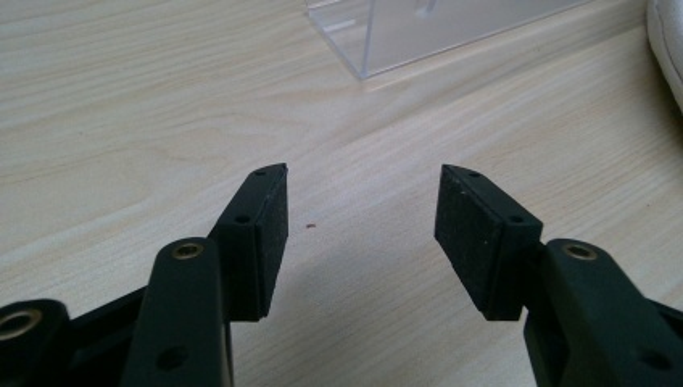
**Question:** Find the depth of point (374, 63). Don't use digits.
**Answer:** Eighteen centimetres.

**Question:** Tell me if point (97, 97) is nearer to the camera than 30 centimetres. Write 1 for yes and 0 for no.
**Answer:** 1

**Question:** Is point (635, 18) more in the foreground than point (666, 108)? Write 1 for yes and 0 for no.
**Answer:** 0

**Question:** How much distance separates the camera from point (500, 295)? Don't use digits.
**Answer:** Eight centimetres.

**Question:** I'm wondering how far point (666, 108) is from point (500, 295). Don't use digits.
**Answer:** Eighteen centimetres.

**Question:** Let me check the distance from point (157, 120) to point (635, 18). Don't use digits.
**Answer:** Twenty-nine centimetres.

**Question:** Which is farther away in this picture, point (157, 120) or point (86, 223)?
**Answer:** Point (157, 120).

